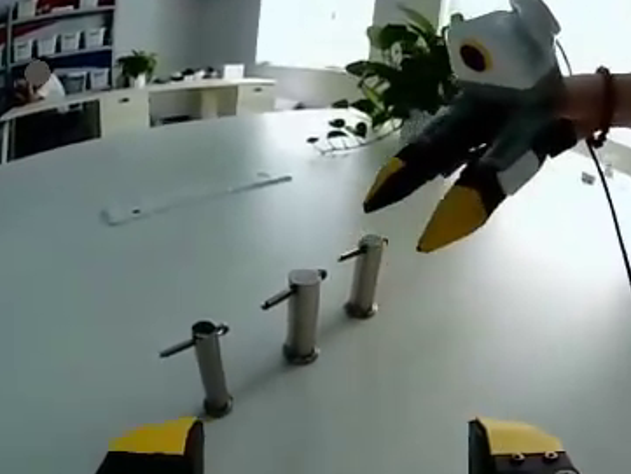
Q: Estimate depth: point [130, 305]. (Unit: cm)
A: 27.9 cm or so.
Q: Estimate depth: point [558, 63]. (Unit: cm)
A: 19.9 cm or so.
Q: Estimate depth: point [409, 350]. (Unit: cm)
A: 26.1 cm or so.
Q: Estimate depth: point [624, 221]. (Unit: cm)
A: 64.0 cm or so.
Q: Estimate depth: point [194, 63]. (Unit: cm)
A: 498.1 cm or so.
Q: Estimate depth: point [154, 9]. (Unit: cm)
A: 418.2 cm or so.
